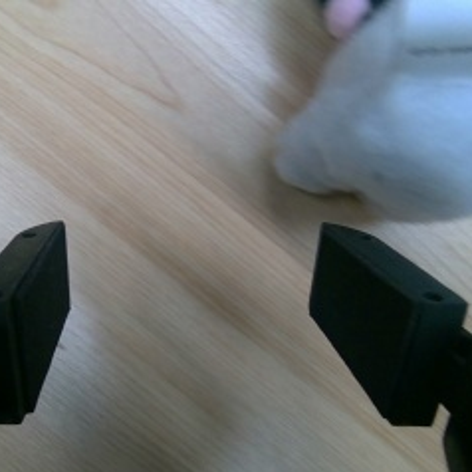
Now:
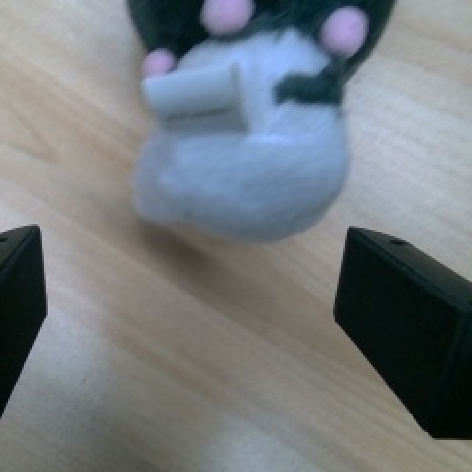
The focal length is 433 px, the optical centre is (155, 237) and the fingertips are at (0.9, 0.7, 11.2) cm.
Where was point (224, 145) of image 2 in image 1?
[462, 92]
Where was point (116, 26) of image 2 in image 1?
out of view
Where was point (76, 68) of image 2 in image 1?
[218, 11]
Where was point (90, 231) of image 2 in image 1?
[212, 192]
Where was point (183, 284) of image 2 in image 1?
[304, 262]
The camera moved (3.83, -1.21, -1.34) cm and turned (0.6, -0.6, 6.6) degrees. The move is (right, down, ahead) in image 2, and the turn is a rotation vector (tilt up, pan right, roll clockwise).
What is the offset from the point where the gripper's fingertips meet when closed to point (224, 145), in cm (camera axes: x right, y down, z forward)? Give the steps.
Match in image 1: (462, 92)
Lens distortion: small
Without the rotation = (462, 92) rotated by (-0.6, 0.6, -6.6) degrees = (449, 61)
Parallax in x = 449 - 224 = 225 px
Pixels from centre = 449 - 155 = 294 px
Depth = (focal length × move right - pixels from centre × move ahead) / parallax = (433 × 3.83 - 294 × (-1.34)) / 225 = (1658.39 - (-393.96)) / 225 = 2052.35 / 225 = 9.1 cm
Right of the camera = (x - centre x) × depth / focal length = (224 - 155) × 9.1 / 433 = 1.5 cm
Down from the camera = (y - centre y) × depth / focal length = (145 - 237) × 9.1 / 433 = -1.9 cm
Offset = (right, down, depth) - fingertips = (1.5, -1.9, 9.1) - (0.9, 0.7, 11.2) = (0.6, -2.6, -2.1) cm
Between the fingers? no
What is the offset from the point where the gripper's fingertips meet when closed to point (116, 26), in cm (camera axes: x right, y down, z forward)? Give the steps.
Match in image 1: out of view, so can't triangulate
Estimated depth ≈ 14.2 cm
Right of the camera = (x - centre x) × depth / focal length = (116 - 155) × 14.2 / 433 = -1.3 cm
Down from the camera = (y - centre y) × depth / focal length = (26 - 237) × 14.2 / 433 = -6.9 cm
Offset = (right, down, depth) - fingertips = (-1.3, -6.9, 14.2) - (0.9, 0.7, 11.2) = (-2.2, -7.6, 3.0) cm
Between the fingers? no
